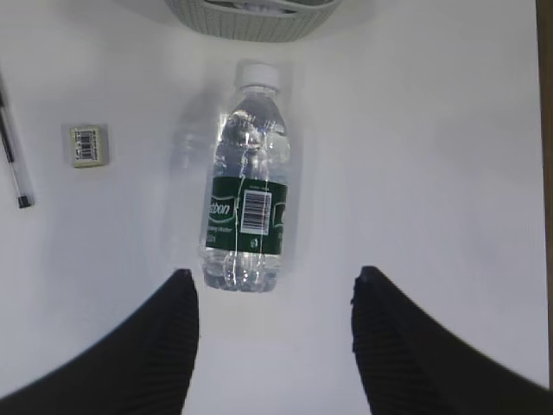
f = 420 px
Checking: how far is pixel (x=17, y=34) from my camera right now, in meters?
0.352 m

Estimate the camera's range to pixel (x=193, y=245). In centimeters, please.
35.7 cm

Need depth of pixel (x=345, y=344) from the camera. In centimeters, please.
36.9 cm

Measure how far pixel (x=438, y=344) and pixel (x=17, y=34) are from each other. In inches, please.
15.7 in

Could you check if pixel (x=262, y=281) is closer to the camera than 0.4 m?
yep

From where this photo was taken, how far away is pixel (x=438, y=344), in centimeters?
7.9 cm

